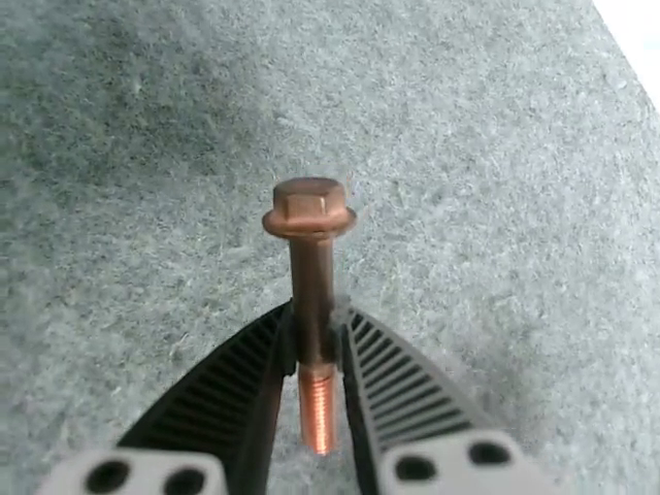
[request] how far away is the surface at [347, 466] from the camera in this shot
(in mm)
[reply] Its depth is about 199 millimetres.
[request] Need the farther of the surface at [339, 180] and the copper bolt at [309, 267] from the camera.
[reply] Farther: the surface at [339, 180]
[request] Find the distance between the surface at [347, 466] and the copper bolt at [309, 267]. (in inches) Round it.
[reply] Estimated: 5 inches.
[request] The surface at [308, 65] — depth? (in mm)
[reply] The camera is 231 millimetres from the surface at [308, 65].
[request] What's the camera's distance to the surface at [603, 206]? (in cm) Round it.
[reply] 30 centimetres.
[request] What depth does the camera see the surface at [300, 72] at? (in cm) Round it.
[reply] It's 23 centimetres away.
